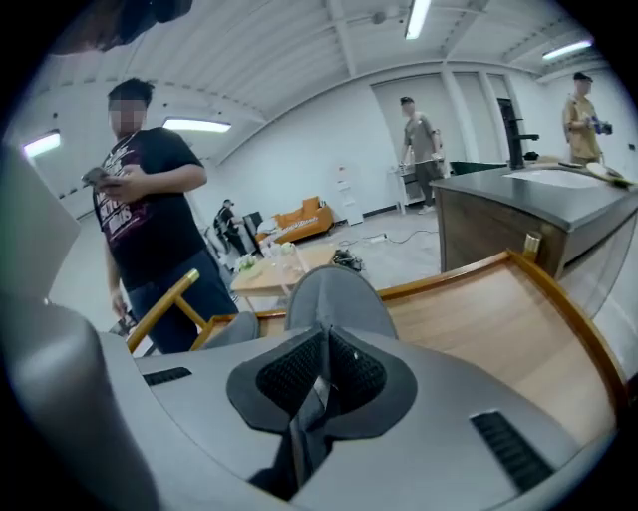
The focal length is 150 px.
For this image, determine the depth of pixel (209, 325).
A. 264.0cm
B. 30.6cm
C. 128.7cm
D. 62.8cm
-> B
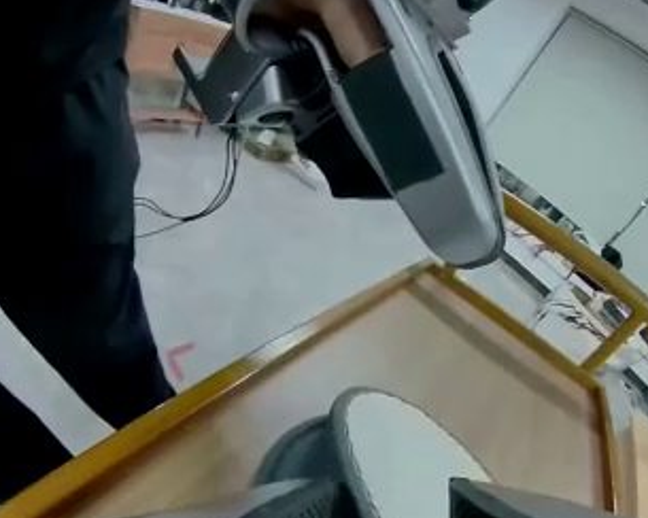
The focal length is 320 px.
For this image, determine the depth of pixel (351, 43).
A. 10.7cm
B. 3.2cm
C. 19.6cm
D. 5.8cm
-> A
